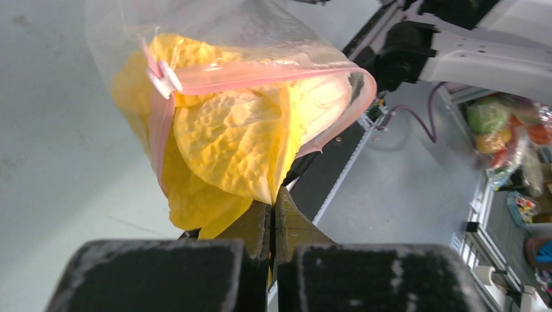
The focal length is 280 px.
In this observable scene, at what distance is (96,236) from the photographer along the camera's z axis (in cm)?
27.8

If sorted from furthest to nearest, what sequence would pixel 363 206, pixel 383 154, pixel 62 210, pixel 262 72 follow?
pixel 383 154, pixel 363 206, pixel 62 210, pixel 262 72

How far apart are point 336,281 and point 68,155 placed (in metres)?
0.327

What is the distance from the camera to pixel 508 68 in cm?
37.5

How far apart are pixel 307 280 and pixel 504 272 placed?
968mm

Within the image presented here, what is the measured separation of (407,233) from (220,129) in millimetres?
546

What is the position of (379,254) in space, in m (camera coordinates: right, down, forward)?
(0.012, 0.012, 0.034)

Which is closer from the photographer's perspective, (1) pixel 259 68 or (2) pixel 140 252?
(2) pixel 140 252

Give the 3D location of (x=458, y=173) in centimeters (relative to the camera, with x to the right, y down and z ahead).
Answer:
(46.5, 4.3, 71.5)

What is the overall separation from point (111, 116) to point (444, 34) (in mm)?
459

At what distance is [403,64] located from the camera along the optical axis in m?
0.413

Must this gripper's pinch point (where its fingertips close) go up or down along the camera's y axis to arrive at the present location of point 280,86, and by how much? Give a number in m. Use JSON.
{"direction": "up", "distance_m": 0.052}

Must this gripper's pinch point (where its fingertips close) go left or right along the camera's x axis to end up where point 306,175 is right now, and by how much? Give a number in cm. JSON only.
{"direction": "right", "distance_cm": 4.7}

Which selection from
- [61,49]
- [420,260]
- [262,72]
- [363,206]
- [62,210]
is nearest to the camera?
[420,260]

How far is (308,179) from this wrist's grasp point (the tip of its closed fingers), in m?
0.295

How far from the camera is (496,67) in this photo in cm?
37.9

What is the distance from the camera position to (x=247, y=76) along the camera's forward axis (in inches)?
5.16

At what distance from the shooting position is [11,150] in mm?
254

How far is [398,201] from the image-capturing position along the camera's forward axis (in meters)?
0.559

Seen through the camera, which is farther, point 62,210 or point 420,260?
point 62,210

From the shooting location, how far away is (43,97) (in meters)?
0.274

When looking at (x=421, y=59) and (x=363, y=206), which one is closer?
(x=421, y=59)

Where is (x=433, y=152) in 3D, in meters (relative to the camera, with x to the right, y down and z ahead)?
(0.372, -0.010, 0.663)

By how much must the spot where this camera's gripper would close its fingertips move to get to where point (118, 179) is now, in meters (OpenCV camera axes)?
(-0.169, 0.007, 0.148)

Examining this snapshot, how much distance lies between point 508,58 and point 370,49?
0.250 meters

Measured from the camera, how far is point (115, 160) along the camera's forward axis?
0.981 feet

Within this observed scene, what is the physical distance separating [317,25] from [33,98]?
43.5cm
